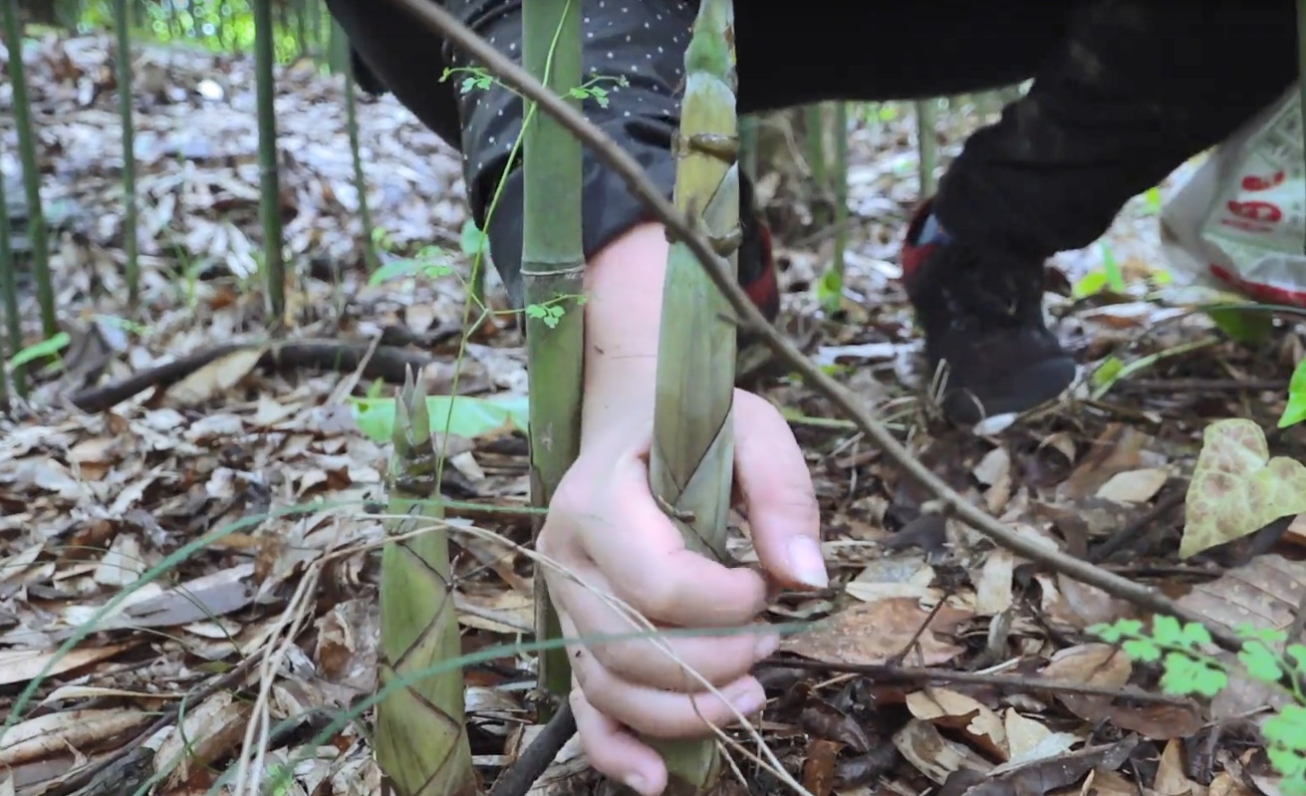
the dead branch at x=269, y=360 - width (mm): 23
the dead branch at x=269, y=360 or the shoe with red accent at x=981, y=323 in front: shoe with red accent
the shoe with red accent at x=981, y=323 span across (mm): 110
proximity winner the green plant sprout at x=490, y=80 vs the thin twig at x=974, y=679: green plant sprout
